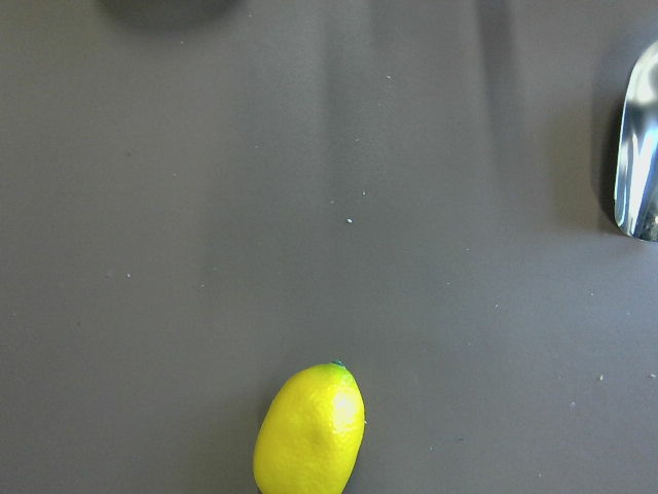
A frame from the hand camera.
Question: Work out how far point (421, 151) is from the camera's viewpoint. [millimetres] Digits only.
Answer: 361

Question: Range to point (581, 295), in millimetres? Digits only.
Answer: 336

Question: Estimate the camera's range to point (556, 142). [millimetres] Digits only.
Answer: 358

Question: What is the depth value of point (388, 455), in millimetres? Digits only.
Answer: 321

